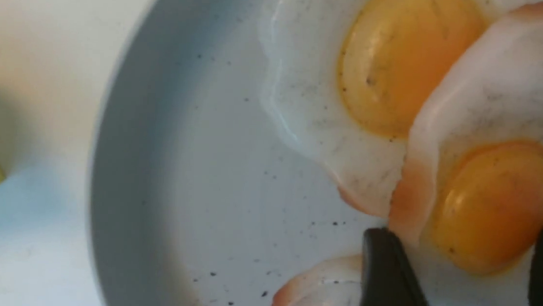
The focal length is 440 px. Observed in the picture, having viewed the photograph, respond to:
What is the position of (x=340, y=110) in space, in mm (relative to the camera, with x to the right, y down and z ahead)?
(18, -11, 117)

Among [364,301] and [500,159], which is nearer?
[364,301]

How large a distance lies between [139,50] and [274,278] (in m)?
0.074

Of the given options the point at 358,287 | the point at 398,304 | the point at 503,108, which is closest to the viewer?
the point at 398,304

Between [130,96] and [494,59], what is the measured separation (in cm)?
9.1

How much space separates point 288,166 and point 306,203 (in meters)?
0.012

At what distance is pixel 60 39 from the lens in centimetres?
11.3

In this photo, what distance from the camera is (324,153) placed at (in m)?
0.122

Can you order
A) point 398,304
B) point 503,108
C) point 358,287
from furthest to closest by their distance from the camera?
point 358,287 > point 503,108 > point 398,304

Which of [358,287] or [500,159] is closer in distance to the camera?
[500,159]

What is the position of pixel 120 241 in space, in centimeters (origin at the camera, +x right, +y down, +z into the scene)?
(-4.3, 2.6, 13.0)

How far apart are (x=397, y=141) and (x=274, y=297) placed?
59 mm

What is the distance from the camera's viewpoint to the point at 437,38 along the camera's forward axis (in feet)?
0.354

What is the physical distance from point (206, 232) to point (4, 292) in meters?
0.061

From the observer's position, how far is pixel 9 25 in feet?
0.365

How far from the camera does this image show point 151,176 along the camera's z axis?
12.4cm

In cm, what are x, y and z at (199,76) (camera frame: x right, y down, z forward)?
(-1.9, -2.0, 11.7)

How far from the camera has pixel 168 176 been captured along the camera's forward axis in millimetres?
124

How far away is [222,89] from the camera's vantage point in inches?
4.67

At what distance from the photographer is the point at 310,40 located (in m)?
0.112

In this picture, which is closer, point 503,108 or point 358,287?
point 503,108

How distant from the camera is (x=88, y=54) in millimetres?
114

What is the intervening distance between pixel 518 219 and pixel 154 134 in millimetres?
98
